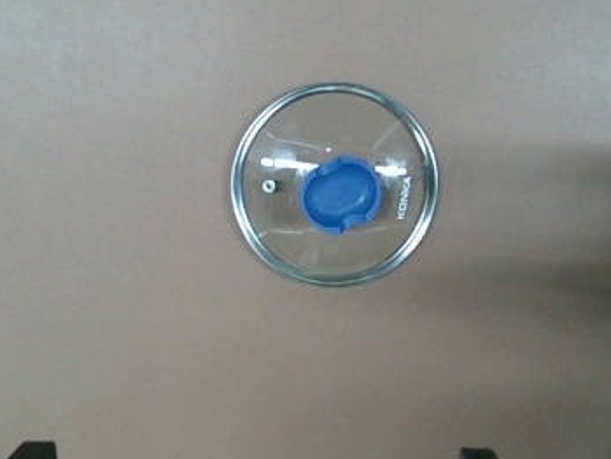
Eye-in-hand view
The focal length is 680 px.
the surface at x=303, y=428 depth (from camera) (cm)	62
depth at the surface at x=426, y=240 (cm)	59
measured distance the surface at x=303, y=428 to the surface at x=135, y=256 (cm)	22
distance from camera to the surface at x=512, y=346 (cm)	61
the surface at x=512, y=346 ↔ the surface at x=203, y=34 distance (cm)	38
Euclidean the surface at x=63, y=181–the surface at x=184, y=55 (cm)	15
